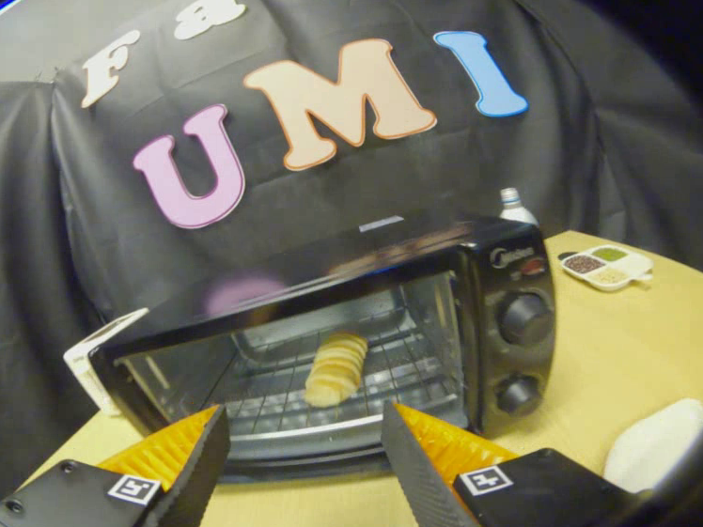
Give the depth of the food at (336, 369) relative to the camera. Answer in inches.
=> About 9.4 in from the camera.
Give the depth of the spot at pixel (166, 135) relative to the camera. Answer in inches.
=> About 23.8 in from the camera.
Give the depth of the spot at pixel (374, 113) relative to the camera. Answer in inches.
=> About 22.8 in from the camera.
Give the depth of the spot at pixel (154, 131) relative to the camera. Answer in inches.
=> About 23.7 in from the camera.
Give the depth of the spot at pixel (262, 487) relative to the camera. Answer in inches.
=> About 8.0 in from the camera.
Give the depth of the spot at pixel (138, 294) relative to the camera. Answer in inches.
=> About 27.8 in from the camera.
